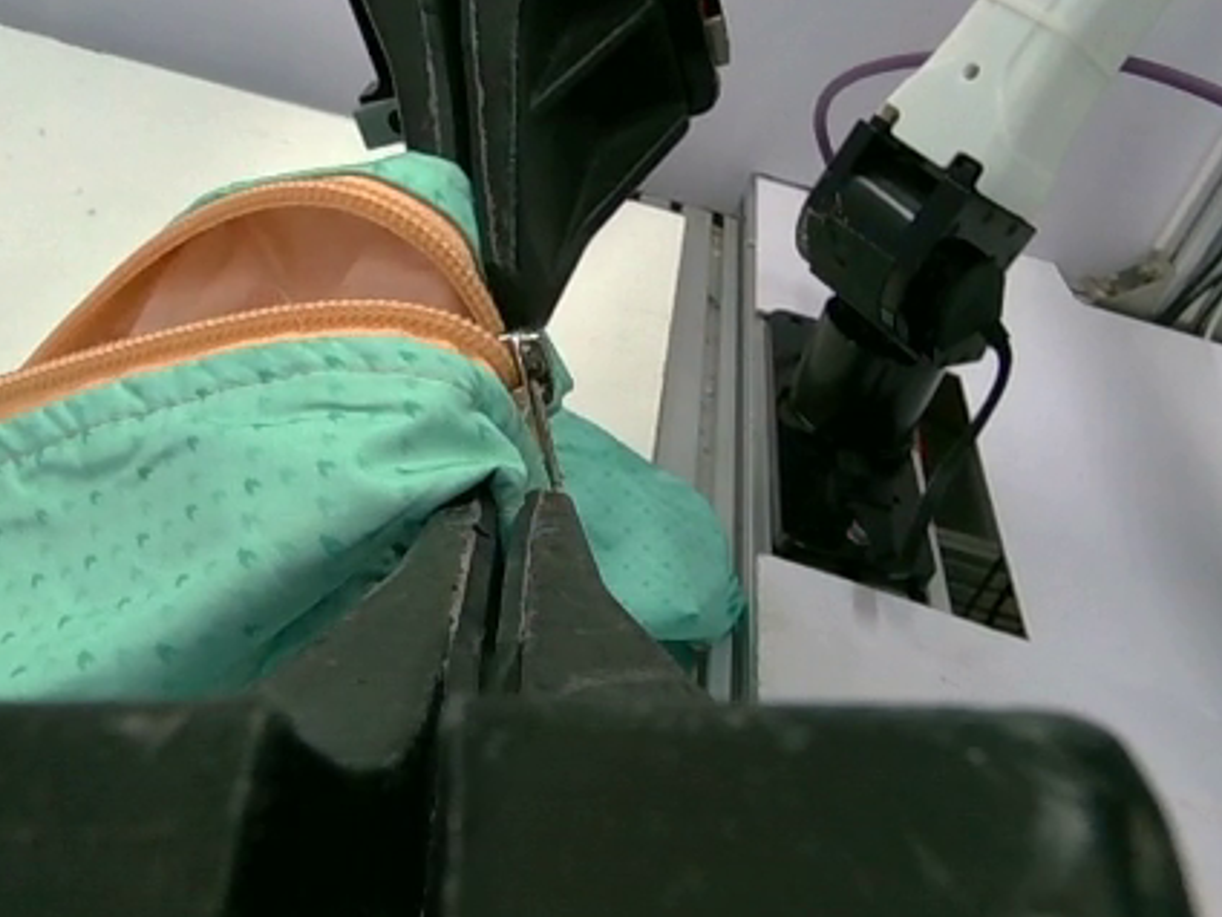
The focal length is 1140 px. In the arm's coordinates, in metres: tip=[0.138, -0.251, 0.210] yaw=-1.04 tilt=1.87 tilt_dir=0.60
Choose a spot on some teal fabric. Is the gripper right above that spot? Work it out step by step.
Teal fabric: pixel (136, 537)
Going straight down, the gripper lands at: (514, 516)
Error right in the picture ≈ -0.046 m
Error up in the picture ≈ -0.010 m
Picture right, in the arm's axes = (cos(yaw), sin(yaw)) = (cos(-1.04), sin(-1.04)) = (0.506, -0.862)
Picture up, in the arm's axes = (-sin(yaw), cos(yaw)) = (0.862, 0.506)
Move = error right × picture right + error up × picture up = -0.046 × (0.506, -0.862) + (-0.010) × (0.862, 0.506) = (-0.032, 0.035) m
Target = tip + move = (0.138, -0.251) + (-0.032, 0.035) = (0.106, -0.216) m
Length of the move = √((-0.032)² + 0.035²) = 0.047 m
Lined up (within 0.02 m)? 0.047 ≥ 0.02, so no
